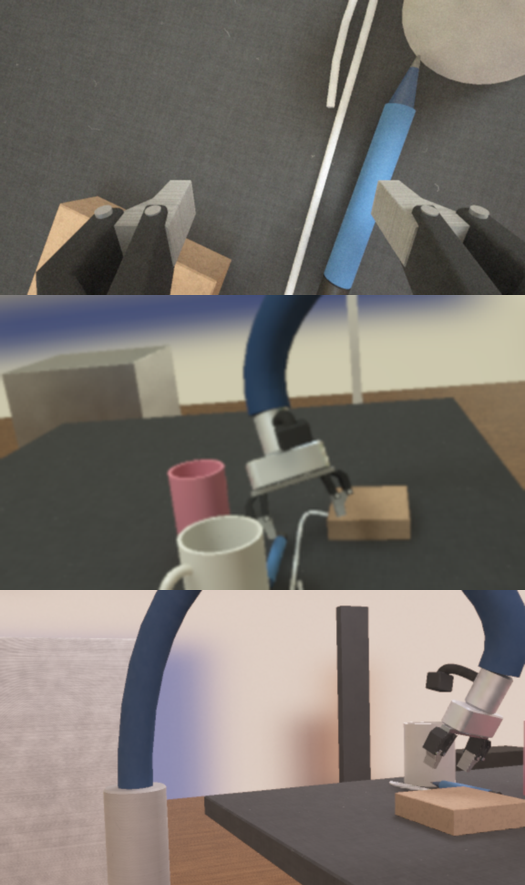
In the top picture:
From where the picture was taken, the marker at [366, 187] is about 4.8in away.
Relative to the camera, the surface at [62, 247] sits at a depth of 2.5in.
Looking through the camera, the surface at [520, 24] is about 3.2in away.
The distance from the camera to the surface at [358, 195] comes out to 4.9in.
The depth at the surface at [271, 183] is 5.7in.
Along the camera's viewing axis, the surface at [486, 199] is 5.0in out.
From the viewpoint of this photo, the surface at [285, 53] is 5.7in away.
